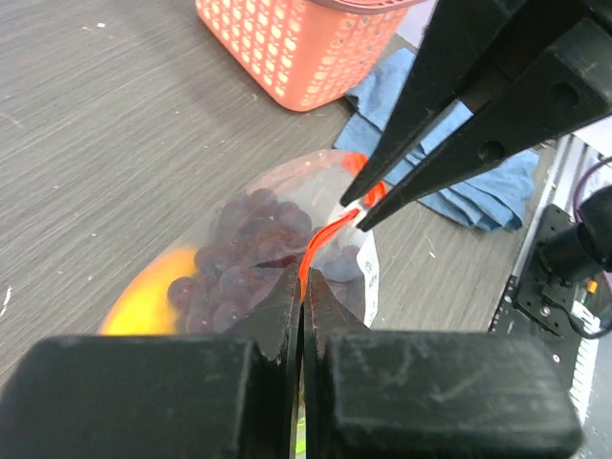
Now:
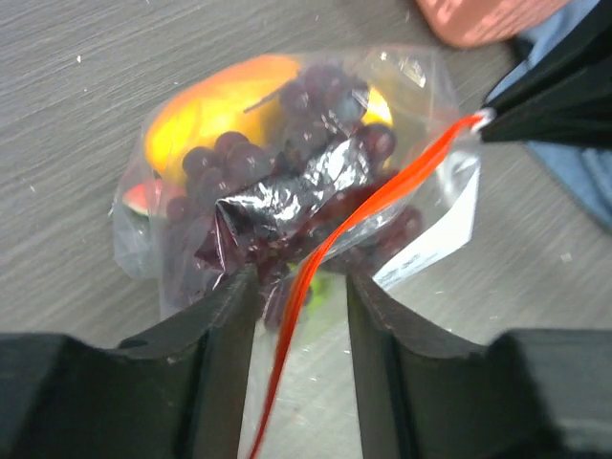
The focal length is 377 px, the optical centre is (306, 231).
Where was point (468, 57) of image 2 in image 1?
[312, 118]
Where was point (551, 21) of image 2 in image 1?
[368, 80]
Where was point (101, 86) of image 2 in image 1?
out of view
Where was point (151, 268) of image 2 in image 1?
hidden
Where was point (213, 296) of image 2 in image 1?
on the gripper
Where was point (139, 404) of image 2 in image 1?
on the gripper
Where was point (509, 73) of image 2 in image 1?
[348, 122]
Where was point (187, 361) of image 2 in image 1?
on the gripper
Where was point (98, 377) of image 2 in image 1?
on the gripper
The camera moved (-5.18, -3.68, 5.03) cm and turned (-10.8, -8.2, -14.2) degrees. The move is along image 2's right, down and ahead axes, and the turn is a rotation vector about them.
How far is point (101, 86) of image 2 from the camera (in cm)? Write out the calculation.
Match in image 1: out of view, so can't triangulate
Depth ≈ 29.9 cm
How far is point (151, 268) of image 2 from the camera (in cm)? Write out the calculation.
Match in image 1: hidden, so can't triangulate
Depth ≈ 27.8 cm
